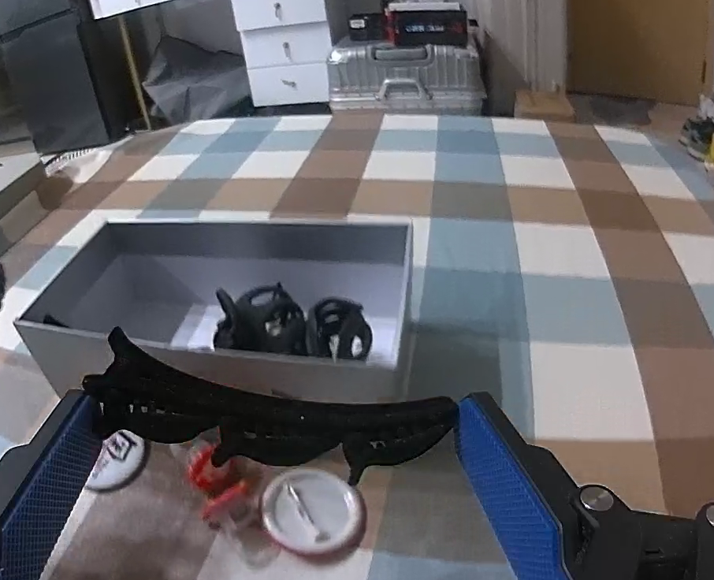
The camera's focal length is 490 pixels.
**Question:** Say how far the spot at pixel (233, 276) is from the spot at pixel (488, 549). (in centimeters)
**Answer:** 19.6 centimeters

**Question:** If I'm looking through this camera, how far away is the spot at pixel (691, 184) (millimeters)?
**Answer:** 384 millimeters

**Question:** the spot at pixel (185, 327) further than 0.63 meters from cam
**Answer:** No

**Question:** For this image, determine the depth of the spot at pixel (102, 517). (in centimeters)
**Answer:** 17.9 centimeters

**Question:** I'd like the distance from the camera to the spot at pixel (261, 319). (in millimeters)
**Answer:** 235 millimeters

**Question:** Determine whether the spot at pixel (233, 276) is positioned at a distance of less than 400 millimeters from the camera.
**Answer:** Yes

